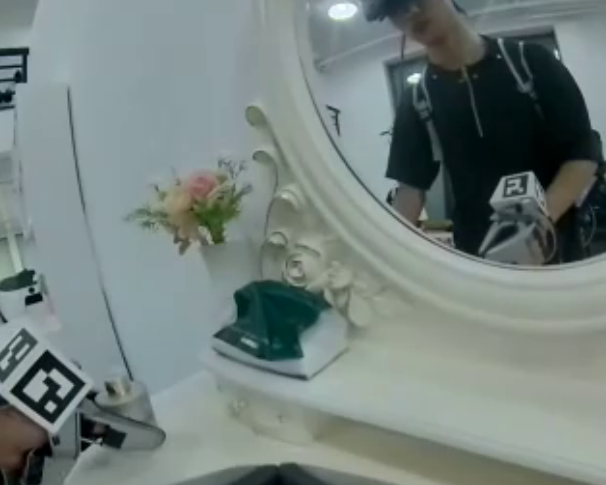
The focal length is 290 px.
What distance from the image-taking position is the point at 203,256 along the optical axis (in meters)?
0.47

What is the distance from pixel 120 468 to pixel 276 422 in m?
0.22

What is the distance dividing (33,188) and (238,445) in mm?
1520

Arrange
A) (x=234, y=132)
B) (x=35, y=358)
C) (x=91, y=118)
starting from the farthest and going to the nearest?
(x=91, y=118) > (x=234, y=132) > (x=35, y=358)

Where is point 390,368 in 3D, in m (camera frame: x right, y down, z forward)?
(0.096, 0.129, 0.284)

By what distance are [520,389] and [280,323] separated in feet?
0.83

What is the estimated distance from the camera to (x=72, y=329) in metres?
1.14

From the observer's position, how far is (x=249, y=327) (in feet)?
1.08

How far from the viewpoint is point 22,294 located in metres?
1.71

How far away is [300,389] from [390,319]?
0.13 m

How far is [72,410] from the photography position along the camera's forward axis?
0.19 meters

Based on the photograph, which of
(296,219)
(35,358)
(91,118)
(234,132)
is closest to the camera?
(35,358)

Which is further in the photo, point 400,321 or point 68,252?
point 68,252

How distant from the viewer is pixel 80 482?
227mm

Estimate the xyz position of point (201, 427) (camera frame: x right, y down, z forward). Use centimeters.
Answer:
(-14.1, 25.4, 33.4)

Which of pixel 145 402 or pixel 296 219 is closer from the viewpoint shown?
pixel 145 402

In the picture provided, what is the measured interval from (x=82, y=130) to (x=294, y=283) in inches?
52.18

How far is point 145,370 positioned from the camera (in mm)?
1097

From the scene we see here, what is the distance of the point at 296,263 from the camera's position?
0.38m

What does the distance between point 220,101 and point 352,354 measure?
1.479 ft

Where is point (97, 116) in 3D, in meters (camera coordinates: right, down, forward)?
(-0.743, -0.513, 0.954)

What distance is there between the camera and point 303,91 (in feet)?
1.21

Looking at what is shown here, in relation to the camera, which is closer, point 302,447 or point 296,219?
point 302,447
